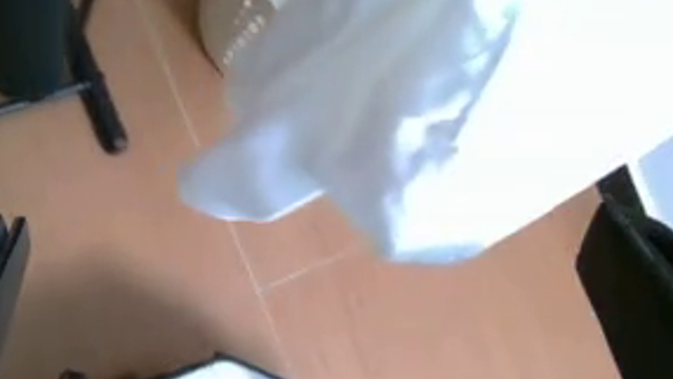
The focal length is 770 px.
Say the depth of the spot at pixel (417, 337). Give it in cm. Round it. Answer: 145 cm
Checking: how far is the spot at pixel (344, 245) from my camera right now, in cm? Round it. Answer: 143 cm
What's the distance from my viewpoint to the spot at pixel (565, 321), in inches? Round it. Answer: 64 in
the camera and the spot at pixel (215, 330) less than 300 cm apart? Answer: yes
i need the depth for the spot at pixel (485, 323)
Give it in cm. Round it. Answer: 152 cm
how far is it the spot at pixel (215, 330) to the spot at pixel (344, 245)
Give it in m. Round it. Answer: 0.30 m
